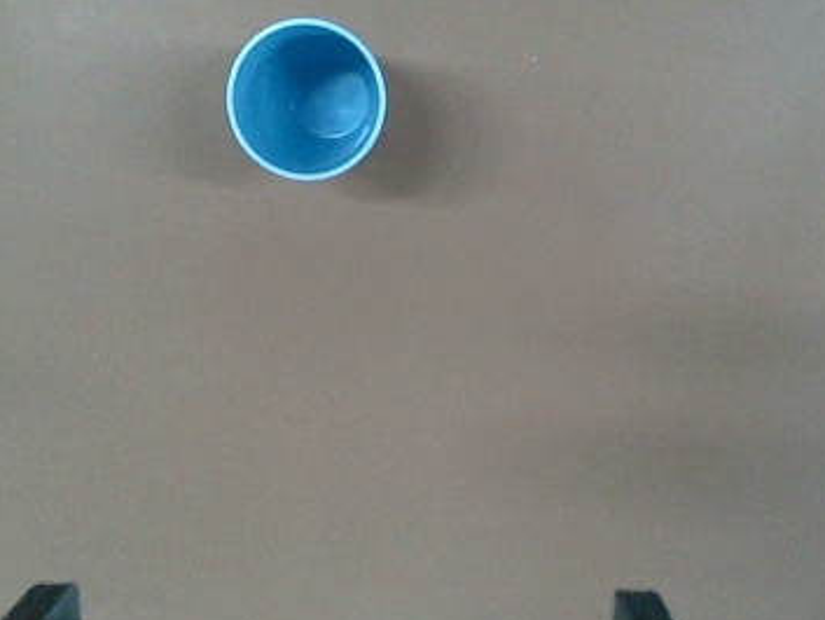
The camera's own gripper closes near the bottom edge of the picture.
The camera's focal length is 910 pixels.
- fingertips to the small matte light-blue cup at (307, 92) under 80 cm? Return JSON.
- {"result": true}
